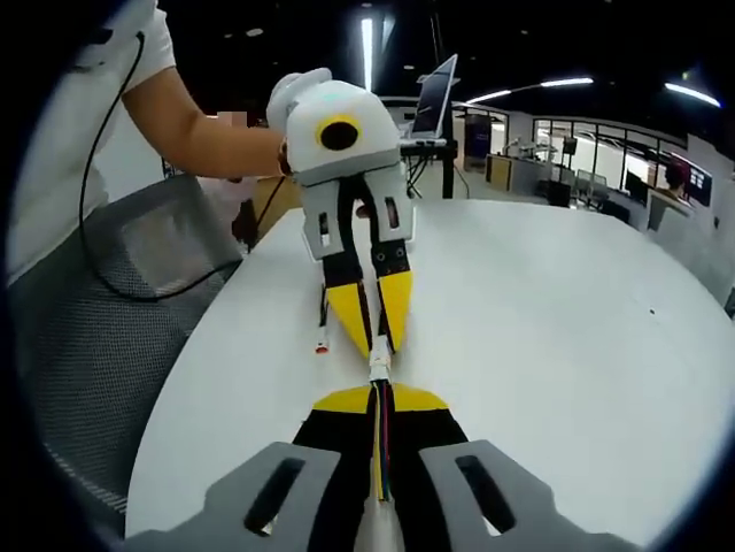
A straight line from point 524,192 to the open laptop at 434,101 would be 475.7 cm long.
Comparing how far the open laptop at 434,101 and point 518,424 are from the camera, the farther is the open laptop at 434,101.
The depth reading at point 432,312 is 22.2 cm.
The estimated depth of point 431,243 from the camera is 35.3 cm.
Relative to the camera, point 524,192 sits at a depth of 407.9 cm.
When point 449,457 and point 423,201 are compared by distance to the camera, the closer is point 449,457.
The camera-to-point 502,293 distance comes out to 23.9 cm.
